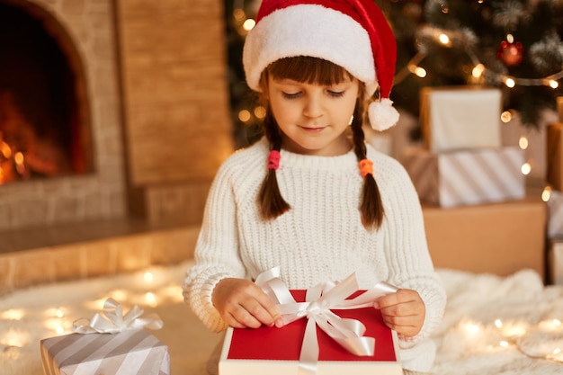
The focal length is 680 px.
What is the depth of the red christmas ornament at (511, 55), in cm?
205.3
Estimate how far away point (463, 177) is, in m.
2.061
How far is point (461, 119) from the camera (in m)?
2.076
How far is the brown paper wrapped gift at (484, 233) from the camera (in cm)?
200.0
